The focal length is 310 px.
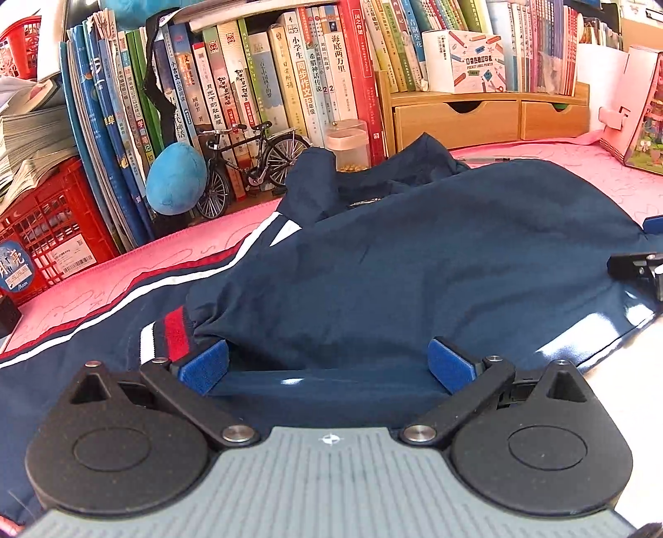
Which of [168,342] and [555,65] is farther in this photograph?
[555,65]

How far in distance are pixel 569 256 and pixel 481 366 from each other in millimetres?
164

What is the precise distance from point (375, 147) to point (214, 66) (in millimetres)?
225

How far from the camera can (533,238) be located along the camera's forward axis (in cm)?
20.1

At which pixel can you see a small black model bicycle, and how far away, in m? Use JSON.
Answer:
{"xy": [253, 162], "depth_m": 0.351}

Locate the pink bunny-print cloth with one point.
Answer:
(137,269)

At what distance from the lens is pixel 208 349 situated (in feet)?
0.372

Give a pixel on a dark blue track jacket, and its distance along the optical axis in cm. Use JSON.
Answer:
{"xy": [414, 265], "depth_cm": 19.2}

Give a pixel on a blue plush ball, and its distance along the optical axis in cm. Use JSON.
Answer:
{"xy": [174, 178], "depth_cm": 27.2}

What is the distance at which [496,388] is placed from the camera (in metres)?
0.073

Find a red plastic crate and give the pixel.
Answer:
[50, 224]

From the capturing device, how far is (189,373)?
95mm

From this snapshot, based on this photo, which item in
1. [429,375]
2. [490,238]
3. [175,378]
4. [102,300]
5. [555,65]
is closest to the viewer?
[175,378]

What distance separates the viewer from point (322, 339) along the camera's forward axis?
6.34 inches

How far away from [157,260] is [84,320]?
0.104 m

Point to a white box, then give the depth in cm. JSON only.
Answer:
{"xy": [464, 62], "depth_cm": 32.1}

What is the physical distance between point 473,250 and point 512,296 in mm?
44

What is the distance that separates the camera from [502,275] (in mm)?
179

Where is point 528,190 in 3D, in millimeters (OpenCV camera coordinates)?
(172, -68, 222)

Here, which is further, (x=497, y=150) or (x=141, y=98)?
(x=497, y=150)

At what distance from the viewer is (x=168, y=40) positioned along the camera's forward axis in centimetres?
23.7

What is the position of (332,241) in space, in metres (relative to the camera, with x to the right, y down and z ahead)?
(0.001, -0.018, 0.205)

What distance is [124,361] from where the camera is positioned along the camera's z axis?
0.546ft
